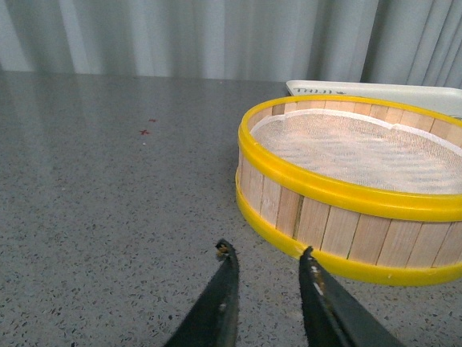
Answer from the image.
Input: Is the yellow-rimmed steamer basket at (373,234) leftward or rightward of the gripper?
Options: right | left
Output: right
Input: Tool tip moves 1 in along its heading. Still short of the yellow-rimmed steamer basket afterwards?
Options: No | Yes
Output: Yes
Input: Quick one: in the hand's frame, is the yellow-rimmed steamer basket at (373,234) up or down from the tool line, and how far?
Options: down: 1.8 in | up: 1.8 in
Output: down: 1.8 in
